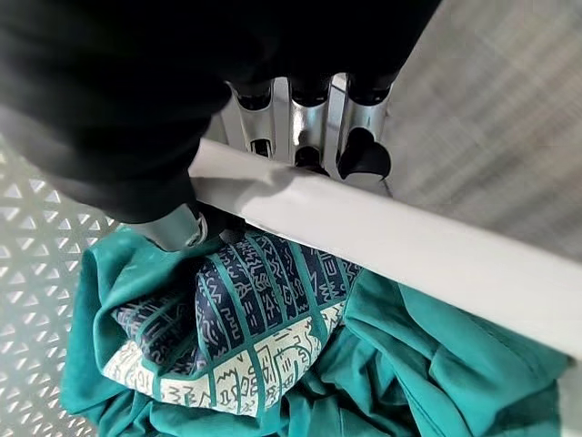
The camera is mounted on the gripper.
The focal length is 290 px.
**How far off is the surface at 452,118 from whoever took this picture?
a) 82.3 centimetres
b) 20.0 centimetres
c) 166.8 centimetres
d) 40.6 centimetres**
a

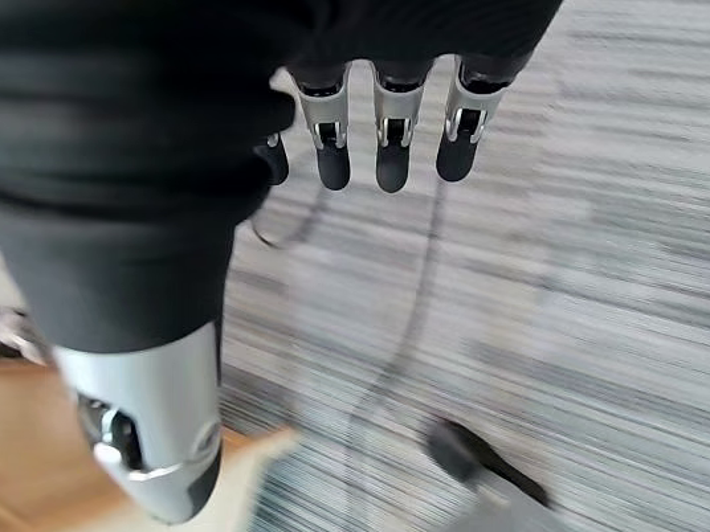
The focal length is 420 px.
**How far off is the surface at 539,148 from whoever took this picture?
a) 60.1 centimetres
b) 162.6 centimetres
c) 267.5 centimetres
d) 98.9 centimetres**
a

